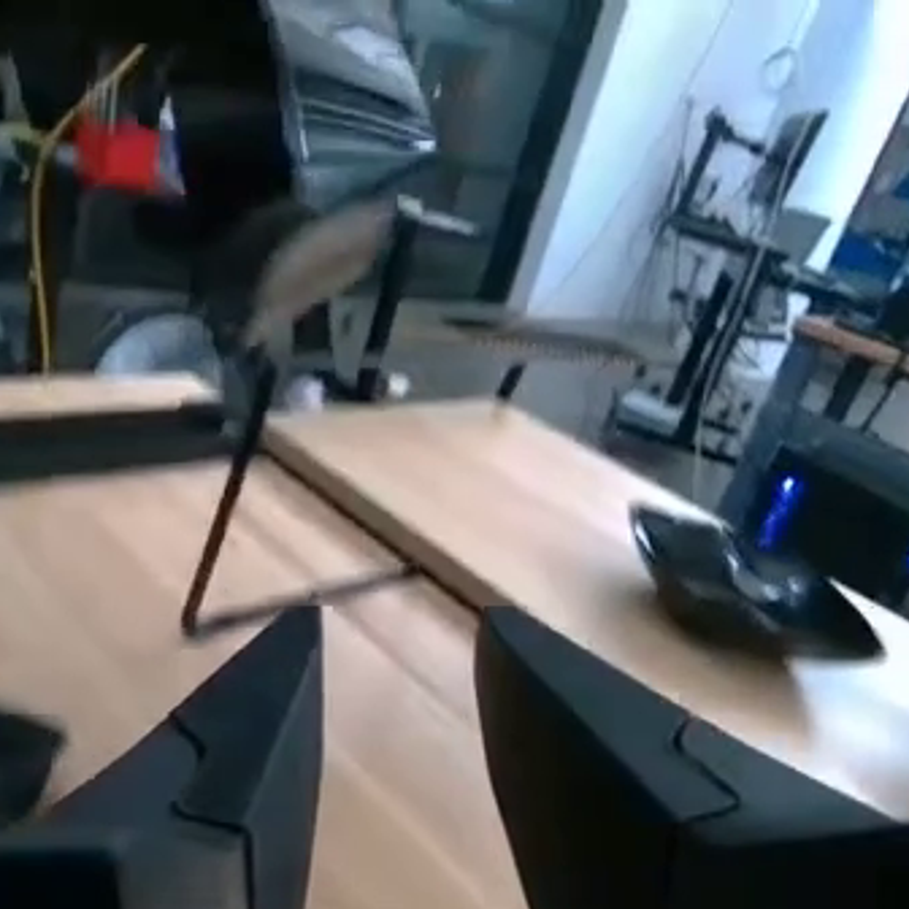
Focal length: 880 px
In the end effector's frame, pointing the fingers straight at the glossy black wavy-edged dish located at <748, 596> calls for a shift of 14.8 centimeters right and 10.1 centimeters down.
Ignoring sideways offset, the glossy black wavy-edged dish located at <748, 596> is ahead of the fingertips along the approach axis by 20.2 centimeters.
